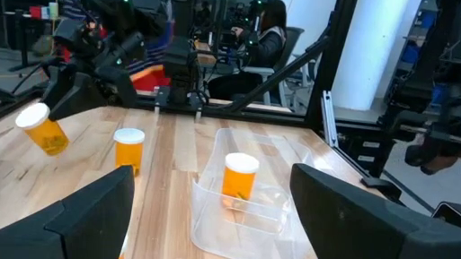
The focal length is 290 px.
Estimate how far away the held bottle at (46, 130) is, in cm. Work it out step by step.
Actual size ≈ 7.6 cm
Endpoints: (25, 109), (64, 148)
Size in the image = √((64 - 25)² + (148 - 109)²) = 55 px
Depth = focal length × actual size / size in the image = 290 × 7.6 / 55 = 40.1 cm
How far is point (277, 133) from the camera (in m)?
0.74
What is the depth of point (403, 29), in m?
3.46
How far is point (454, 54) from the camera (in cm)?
66.7
